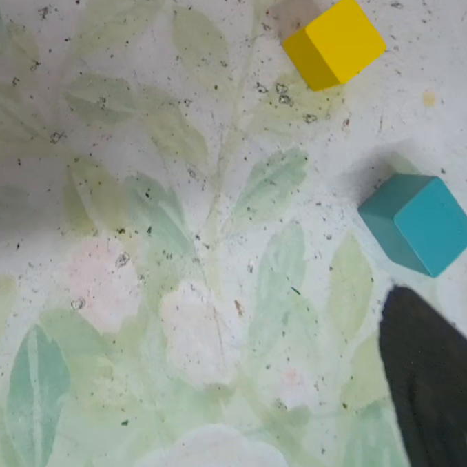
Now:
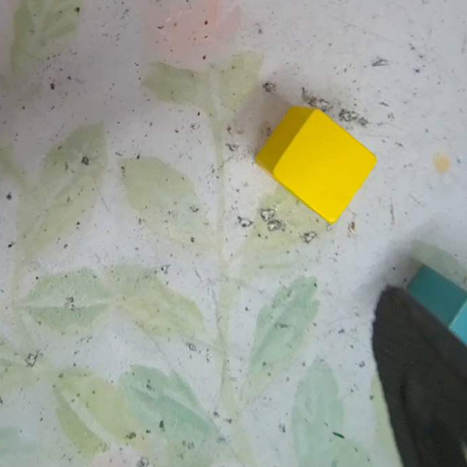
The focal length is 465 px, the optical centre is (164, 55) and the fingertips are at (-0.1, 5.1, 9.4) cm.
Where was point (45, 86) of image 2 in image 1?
out of view
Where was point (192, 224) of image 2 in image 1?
[219, 75]
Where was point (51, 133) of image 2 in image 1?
out of view
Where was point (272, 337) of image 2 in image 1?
[260, 189]
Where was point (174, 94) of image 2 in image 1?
out of view
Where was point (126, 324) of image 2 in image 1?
[143, 136]
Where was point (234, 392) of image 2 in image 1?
[217, 224]
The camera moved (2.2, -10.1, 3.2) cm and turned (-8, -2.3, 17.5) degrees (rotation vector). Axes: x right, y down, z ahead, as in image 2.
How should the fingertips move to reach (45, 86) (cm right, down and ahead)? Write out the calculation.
In image 1: out of view, so can't triangulate
Depth by eye ≈ 20.4 cm
Right of the camera = (x - centre x) * depth / focal length = (45 - 164) * 20.4 / 465 = -5.2 cm
Down from the camera = (y - centre y) * depth / focal length = (86 - 55) * 20.4 / 465 = 1.4 cm
Offset = (right, down, depth) - fingertips = (-5.2, 1.4, 20.4) - (-0.1, 5.1, 9.4) = (-5.1, -3.7, 11.0) cm
Between the fingers? no
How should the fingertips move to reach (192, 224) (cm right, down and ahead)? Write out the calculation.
In image 1: (219, 75)
Lens distortion: small
With the camera's turn undone = (219, 75) rotated by (8, 2.3, -17.5) degrees = (232, -10)
Shift in y = -10 - 224 = -234 px
Pixels from centre = -10 - 55 = -65 px
Depth = (focal length * move down - pixels from centre * move ahead) / shift = (465 * (-10.1) - (-65) * 3.2) / (-234) = (-4696.5 - (-208)) / (-234) = -4488.5 / (-234) = 19.2 cm
Right of the camera ≈ 1.2 cm
Down from the camera ≈ 6.5 cm
Offset = (right, down, depth) - fingertips = (1.2, 6.5, 19.2) - (-0.1, 5.1, 9.4) = (1.3, 1.4, 9.8) cm
Between the fingers? no
